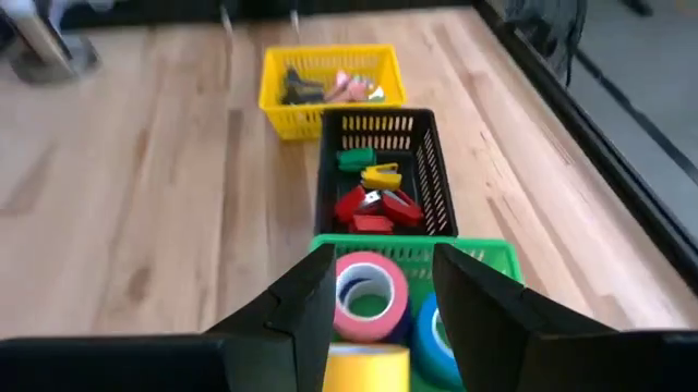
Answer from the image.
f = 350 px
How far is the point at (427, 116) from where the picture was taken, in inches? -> 14.0 in.
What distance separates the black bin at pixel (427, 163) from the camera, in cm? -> 34.5 cm.
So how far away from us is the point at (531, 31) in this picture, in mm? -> 525 mm.
